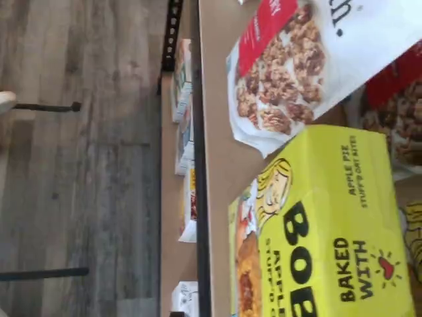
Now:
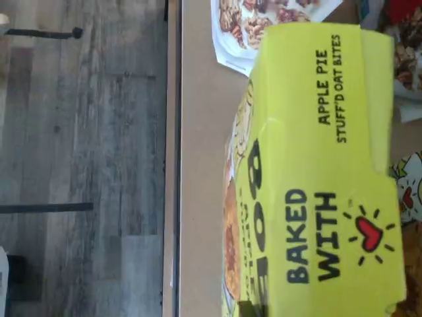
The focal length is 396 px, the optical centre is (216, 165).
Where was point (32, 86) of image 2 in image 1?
[32, 156]
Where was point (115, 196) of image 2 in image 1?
[111, 260]
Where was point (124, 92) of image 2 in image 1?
[120, 159]
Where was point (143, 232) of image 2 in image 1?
[138, 295]
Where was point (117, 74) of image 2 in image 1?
[114, 143]
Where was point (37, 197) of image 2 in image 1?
[34, 263]
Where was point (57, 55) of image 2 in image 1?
[56, 127]
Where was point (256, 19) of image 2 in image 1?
[270, 109]
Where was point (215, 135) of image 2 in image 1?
[236, 197]
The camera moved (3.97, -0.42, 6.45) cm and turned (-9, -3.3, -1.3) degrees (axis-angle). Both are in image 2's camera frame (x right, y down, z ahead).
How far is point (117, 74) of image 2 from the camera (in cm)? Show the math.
In image 1: (114, 143)
Lens distortion: small
With the camera's turn undone = (114, 143) rotated by (9, 3.3, 1.3) degrees = (137, 78)
Shift in x = 137 − 117 = 20 px
Pixels from centre = 137 − 216 = -79 px
Depth = (focal length × move right − pixels from centre × move ahead) / shift = (396 × 3.97 − (-79) × 6.45) / 20 = (1572.12 − (-509.55)) / 20 = 2081.67 / 20 = 104.1 cm
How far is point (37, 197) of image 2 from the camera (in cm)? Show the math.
In image 1: (34, 263)
Lens distortion: small
With the camera's turn undone = (34, 263) rotated by (9, 3.3, 1.3) degrees = (64, 194)
Shift in x = 64 − 37 = 27 px
Pixels from centre = 64 − 216 = -152 px
Depth = (focal length × move right − pixels from centre × move ahead) / shift = (396 × 3.97 − (-152) × 6.45) / 27 = (1572.12 − (-980.4)) / 27 = 2552.52 / 27 = 94.5 cm
